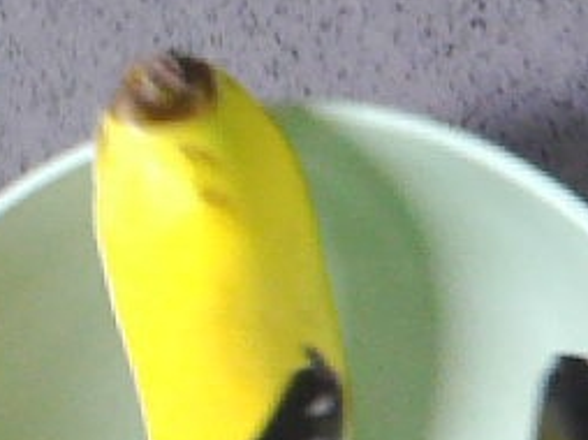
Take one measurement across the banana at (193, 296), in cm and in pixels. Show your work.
Physical size ≈ 3.9 cm
Edge pixels: (114, 313), (325, 268)
Apparent size = sqrt((325 - 114)^2 + (313 - 268)^2) = 216 px
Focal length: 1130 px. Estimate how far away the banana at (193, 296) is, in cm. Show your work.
Depth = focal length * physical size / apparent size = 1130 * 3.9 / 216 = 20.4 cm
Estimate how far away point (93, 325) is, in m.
0.254
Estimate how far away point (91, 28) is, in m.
0.360
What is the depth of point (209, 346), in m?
0.203
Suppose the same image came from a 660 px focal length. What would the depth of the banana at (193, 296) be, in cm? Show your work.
Depth = focal length * physical size / apparent size = 660 * 3.9 / 216 = 11.9 cm
